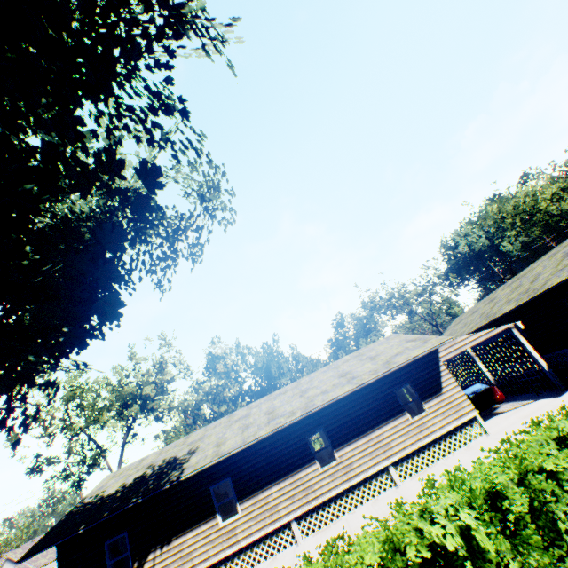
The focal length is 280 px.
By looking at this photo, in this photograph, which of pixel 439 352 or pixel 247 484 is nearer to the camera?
pixel 247 484

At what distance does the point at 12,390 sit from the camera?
758cm

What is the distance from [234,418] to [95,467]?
64.4 ft

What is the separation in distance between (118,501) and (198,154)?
1537 centimetres

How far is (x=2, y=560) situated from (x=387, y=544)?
80.3 m

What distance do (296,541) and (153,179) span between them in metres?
15.2

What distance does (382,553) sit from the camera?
3.90 m

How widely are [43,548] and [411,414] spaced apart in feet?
73.1

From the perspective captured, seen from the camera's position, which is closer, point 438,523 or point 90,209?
point 438,523

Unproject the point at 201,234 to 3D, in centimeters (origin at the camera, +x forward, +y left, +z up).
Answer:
(1335, 390, 232)

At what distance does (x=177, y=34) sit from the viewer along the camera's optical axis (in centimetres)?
614

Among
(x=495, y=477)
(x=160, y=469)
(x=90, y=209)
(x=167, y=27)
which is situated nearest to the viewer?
(x=495, y=477)

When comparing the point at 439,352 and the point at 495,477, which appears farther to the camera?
the point at 439,352

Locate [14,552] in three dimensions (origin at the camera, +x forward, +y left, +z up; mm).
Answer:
(50062, 47481, -47325)

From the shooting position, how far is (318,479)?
1316 centimetres

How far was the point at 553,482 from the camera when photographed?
13.3ft

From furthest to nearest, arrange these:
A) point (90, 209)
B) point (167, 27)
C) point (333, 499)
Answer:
point (333, 499), point (90, 209), point (167, 27)

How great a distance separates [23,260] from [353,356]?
1787 cm

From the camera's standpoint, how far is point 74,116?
20.5ft

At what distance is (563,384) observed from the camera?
14.3 m

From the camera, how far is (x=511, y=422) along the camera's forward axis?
44.8 ft

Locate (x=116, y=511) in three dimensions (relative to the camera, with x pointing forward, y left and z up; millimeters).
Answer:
(12148, 7156, -9738)

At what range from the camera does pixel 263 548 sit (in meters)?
14.2
